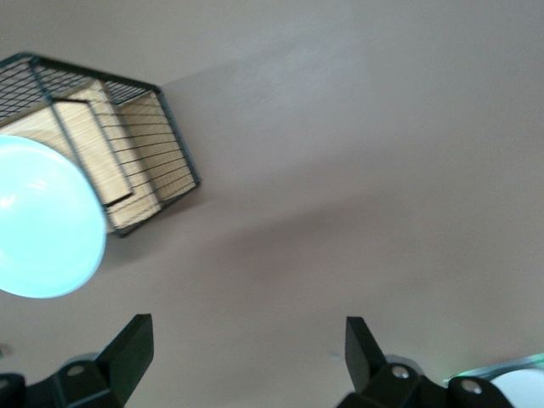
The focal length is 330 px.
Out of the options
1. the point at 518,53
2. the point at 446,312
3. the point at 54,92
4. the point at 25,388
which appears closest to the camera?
the point at 25,388

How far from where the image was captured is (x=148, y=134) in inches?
18.07

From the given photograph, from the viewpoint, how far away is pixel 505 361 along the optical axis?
22.39 inches

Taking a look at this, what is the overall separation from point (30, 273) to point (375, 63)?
50.7 cm

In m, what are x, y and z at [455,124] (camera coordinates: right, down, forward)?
(0.260, -0.116, 0.470)

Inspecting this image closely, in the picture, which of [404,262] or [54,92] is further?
[404,262]

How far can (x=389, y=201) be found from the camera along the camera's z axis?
50.5 cm

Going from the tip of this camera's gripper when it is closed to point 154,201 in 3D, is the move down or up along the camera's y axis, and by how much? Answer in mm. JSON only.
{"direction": "up", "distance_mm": 64}

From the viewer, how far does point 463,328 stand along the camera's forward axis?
1.814 ft

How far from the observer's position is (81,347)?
0.618 m

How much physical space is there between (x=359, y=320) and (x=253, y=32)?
43.5cm

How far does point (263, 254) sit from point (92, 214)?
0.272 metres

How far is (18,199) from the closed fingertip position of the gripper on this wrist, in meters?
0.331

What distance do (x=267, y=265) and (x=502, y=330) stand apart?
16.20 inches

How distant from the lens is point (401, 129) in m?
0.476

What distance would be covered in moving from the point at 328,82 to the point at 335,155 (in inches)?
4.17

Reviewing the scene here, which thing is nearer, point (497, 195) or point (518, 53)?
point (518, 53)

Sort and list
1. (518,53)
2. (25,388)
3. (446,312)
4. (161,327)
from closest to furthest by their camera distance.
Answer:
(25,388)
(518,53)
(446,312)
(161,327)

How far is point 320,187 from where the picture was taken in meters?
0.507

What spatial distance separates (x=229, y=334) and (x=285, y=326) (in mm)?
101

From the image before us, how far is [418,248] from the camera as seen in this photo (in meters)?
0.522

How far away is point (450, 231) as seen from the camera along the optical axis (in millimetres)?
510

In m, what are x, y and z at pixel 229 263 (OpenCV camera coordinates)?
(-0.074, 0.096, 0.550)

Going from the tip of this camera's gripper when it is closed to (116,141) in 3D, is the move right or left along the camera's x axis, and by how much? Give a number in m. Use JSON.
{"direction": "left", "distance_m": 0.158}

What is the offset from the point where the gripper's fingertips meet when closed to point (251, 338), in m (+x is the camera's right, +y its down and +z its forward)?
(-0.030, 0.178, 0.422)

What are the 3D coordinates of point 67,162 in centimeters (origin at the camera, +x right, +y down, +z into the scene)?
(-21.4, -4.4, 33.8)

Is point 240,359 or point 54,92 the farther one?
point 240,359
